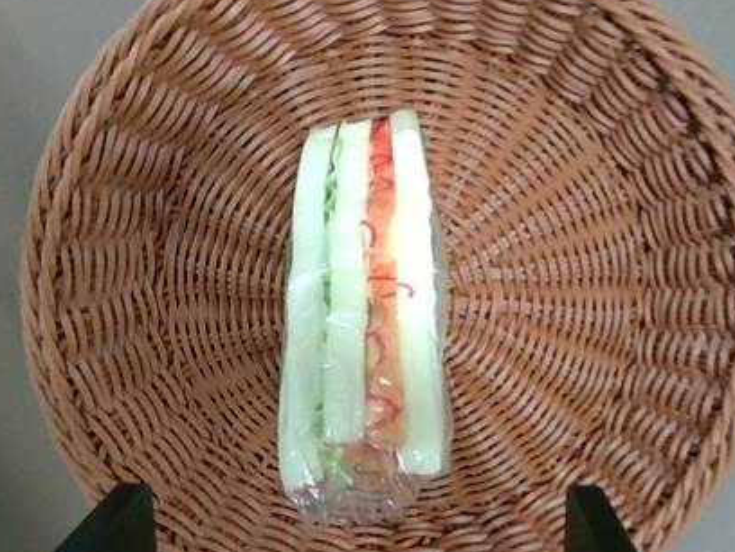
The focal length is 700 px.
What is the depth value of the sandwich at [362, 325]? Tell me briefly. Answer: About 8.8 inches.
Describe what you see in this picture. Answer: A sandwich in clear plastic wrap lies in a brown woven basket on a grey surface, with two dark gripper fingers at the bottom edge of the view.
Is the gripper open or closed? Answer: The gripper is open, with its two dark fingers far apart.
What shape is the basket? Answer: The basket is round.
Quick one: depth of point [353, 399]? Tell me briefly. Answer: 8.2 inches or so.
